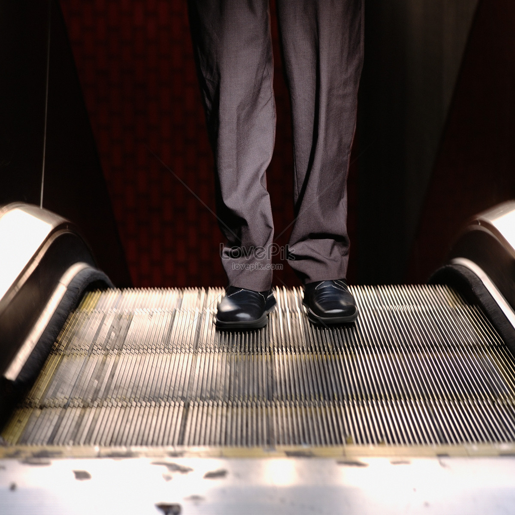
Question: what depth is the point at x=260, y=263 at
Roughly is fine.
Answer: 154 cm or so.

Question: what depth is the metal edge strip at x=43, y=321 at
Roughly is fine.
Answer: 145 cm or so.

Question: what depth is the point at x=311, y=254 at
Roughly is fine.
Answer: 156 cm or so.

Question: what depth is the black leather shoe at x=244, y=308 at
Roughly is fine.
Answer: 151 cm or so.

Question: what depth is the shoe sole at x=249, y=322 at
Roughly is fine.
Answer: 151 cm or so.

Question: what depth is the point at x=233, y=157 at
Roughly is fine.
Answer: 152 cm or so.

